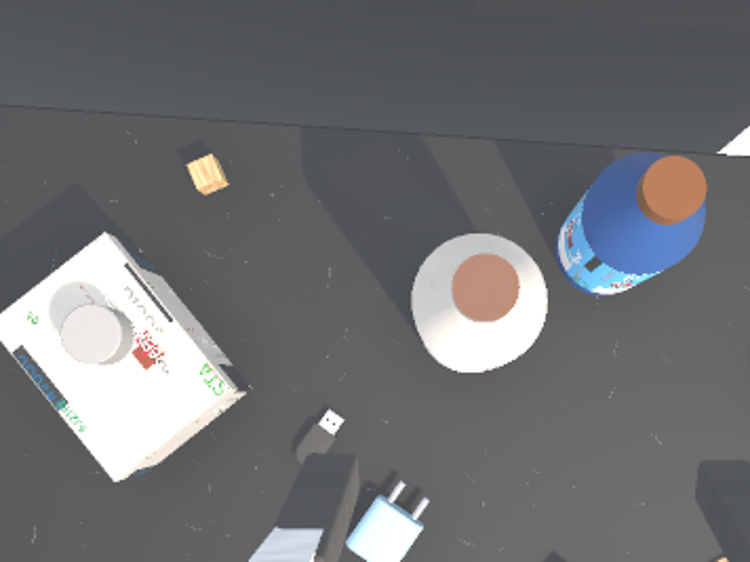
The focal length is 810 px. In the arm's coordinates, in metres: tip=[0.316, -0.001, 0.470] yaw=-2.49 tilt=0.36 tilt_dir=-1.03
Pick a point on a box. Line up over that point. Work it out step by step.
Box: pixel (135, 388)
Where the gripper would land: (465, 411)
Offset right in the picture: about -0.199 m
Offset up in the picture: about 0.012 m
Picture right, in the arm's axes = (cos(yaw), sin(yaw)) = (cos(-2.49), sin(-2.49)) = (-0.795, -0.606)
Picture up, in the arm's axes = (-sin(yaw), cos(yaw)) = (0.606, -0.795)
Move = offset right * picture right + offset up * picture up = -0.199 * (-0.795, -0.606) + 0.012 * (0.606, -0.795) = (0.165, 0.111) m
Target = tip + move = (0.316, -0.001) + (0.165, 0.111) = (0.481, 0.110) m
Distance to move = sqrt(0.165^2 + 0.111^2) = 0.199 m
Lined up already (within 0.02 m)? 0.199 >= 0.02, so no
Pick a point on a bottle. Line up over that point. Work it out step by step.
Bottle: pixel (481, 302)
Where the gripper would land: (465, 411)
Offset right in the picture: about 0.001 m
Offset up in the picture: about 0.054 m
Picture right, in the arm's axes = (cos(yaw), sin(yaw)) = (cos(-2.49), sin(-2.49)) = (-0.795, -0.606)
Picture up, in the arm's axes = (-sin(yaw), cos(yaw)) = (0.606, -0.795)
Move = offset right * picture right + offset up * picture up = 0.001 * (-0.795, -0.606) + 0.054 * (0.606, -0.795) = (0.032, -0.044) m
Target = tip + move = (0.316, -0.001) + (0.032, -0.044) = (0.348, -0.045) m
Distance to move = sqrt(0.032^2 + (-0.044)^2) = 0.054 m
Lined up already (within 0.02 m)? 0.054 >= 0.02, so no
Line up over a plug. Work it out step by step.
Plug: pixel (319, 436)
Where the gripper would land: (465, 411)
Offset right in the picture: about -0.097 m
Offset up in the picture: about -0.018 m
Picture right, in the arm's axes = (cos(yaw), sin(yaw)) = (cos(-2.49), sin(-2.49)) = (-0.795, -0.606)
Picture up, in the arm's axes = (-sin(yaw), cos(yaw)) = (0.606, -0.795)
Move = offset right * picture right + offset up * picture up = -0.097 * (-0.795, -0.606) + (-0.018) * (0.606, -0.795) = (0.066, 0.073) m
Target = tip + move = (0.316, -0.001) + (0.066, 0.073) = (0.382, 0.072) m
Distance to move = sqrt(0.066^2 + 0.073^2) = 0.098 m
Lined up already (within 0.02 m)? 0.098 >= 0.02, so no
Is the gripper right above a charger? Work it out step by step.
Charger: pixel (386, 531)
Where the gripper would land: (465, 411)
Offset right in the picture: about -0.050 m
Offset up in the picture: about -0.077 m
Picture right, in the arm's axes = (cos(yaw), sin(yaw)) = (cos(-2.49), sin(-2.49)) = (-0.795, -0.606)
Picture up, in the arm's axes = (-sin(yaw), cos(yaw)) = (0.606, -0.795)
Move = offset right * picture right + offset up * picture up = -0.050 * (-0.795, -0.606) + (-0.077) * (0.606, -0.795) = (-0.007, 0.092) m
Target = tip + move = (0.316, -0.001) + (-0.007, 0.092) = (0.309, 0.091) m
Distance to move = sqrt((-0.007)^2 + 0.092^2) = 0.092 m
Lined up (within 0.02 m)? 0.092 >= 0.02, so no
